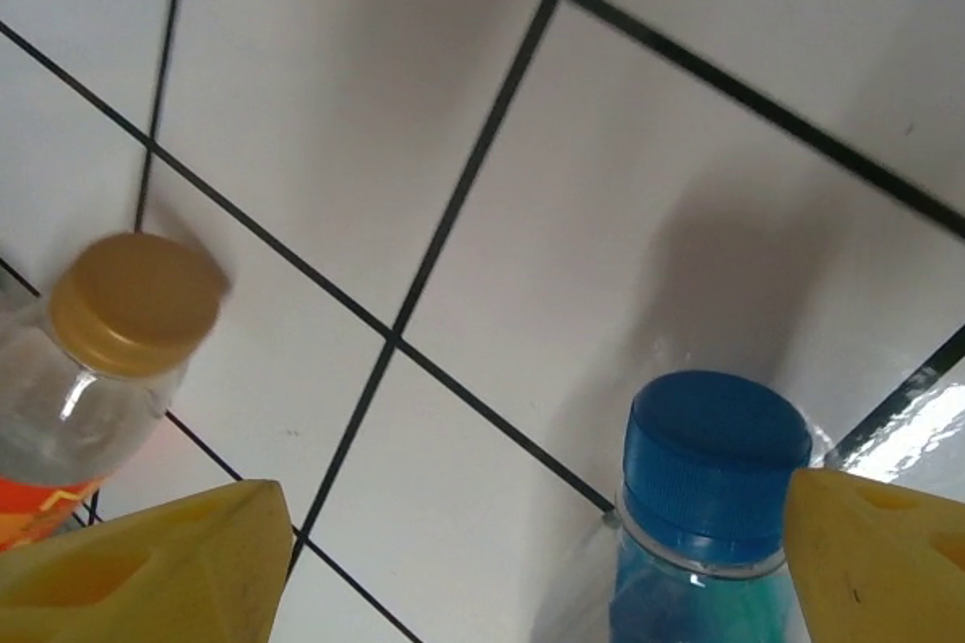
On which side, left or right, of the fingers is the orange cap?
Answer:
Pretty sure it's left.
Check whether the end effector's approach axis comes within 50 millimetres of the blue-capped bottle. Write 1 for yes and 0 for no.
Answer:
1
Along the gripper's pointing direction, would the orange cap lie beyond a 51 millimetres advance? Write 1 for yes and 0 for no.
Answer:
1
